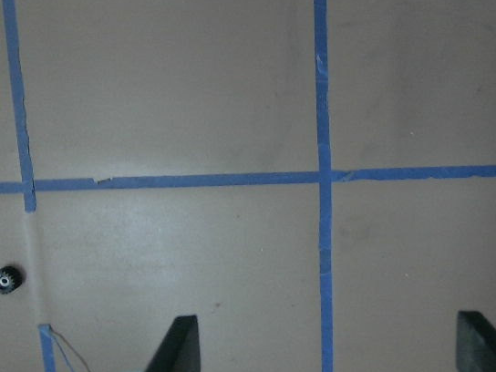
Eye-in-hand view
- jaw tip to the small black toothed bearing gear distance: 32.3 centimetres
